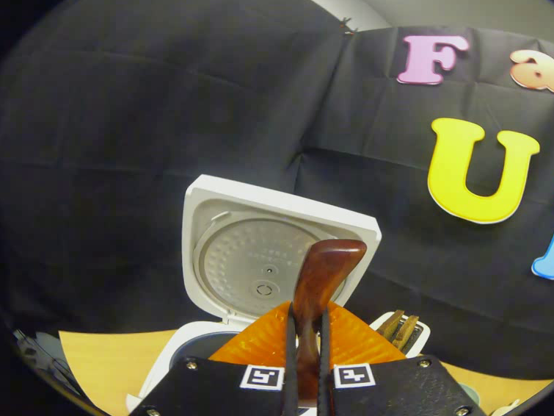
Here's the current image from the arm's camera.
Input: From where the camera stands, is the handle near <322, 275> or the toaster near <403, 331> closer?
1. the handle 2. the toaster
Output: 1.
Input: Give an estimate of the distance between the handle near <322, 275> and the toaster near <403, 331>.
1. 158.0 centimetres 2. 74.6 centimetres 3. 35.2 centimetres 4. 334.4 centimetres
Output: 3.
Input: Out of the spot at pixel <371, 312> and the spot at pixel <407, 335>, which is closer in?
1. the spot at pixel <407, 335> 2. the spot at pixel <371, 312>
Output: 1.
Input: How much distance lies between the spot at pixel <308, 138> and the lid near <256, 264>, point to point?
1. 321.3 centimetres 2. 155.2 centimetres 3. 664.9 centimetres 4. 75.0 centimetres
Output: 4.
